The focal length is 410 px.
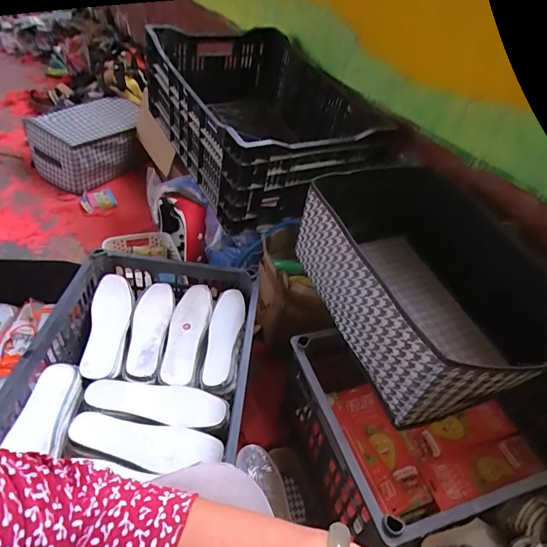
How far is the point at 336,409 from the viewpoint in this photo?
847 millimetres

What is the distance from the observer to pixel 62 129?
5.465ft

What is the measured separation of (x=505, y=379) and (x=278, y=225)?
0.574 metres

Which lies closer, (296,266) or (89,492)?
(89,492)

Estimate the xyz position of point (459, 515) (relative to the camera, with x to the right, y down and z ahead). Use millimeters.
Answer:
(244, 316, 541)

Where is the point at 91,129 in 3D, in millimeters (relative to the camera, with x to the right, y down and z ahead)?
(-730, -578, 1664)

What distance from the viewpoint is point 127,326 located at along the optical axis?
783mm

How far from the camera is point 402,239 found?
942mm

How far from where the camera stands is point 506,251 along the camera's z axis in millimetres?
817

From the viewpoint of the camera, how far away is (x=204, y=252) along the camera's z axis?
3.596 ft

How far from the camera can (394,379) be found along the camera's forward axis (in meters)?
0.610

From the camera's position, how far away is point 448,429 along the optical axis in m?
0.845

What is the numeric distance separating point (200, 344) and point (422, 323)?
428 mm

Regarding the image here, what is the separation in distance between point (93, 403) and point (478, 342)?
694 mm

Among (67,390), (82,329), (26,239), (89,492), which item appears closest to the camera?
(89,492)

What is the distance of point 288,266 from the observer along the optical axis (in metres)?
0.989

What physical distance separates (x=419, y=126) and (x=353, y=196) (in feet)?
0.845

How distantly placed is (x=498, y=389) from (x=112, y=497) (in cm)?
51.4

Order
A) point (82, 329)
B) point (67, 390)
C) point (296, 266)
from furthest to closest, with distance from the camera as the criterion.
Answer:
point (296, 266) → point (82, 329) → point (67, 390)

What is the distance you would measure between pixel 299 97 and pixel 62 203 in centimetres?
90.5

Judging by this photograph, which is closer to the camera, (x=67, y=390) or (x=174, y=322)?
(x=67, y=390)

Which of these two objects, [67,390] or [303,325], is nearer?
[67,390]

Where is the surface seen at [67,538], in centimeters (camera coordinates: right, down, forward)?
(-12.2, 15.7, 24.5)
